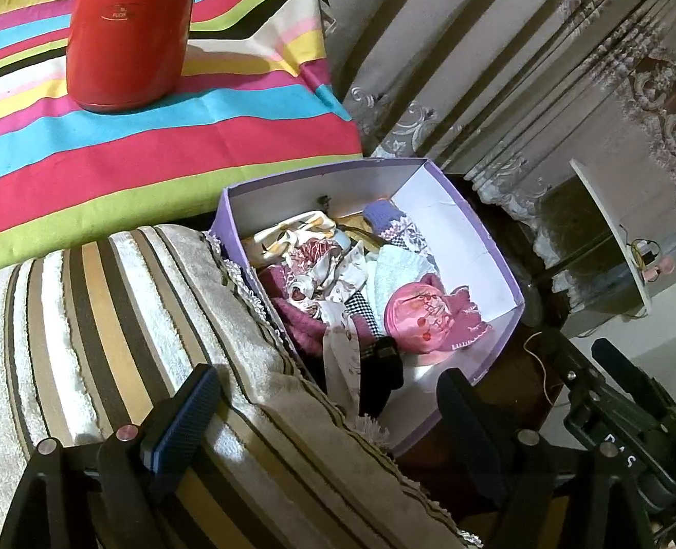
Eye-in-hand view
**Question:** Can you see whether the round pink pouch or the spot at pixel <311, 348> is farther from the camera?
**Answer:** The round pink pouch.

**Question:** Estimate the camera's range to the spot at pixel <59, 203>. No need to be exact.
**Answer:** 0.17 m.

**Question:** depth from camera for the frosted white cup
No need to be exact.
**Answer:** Can't see any frosted white cup.

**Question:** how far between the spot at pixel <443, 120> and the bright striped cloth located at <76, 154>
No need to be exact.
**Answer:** 1.07 m.

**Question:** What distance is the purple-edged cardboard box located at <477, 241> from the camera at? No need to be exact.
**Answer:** 0.40 m.

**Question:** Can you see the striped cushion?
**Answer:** Yes.

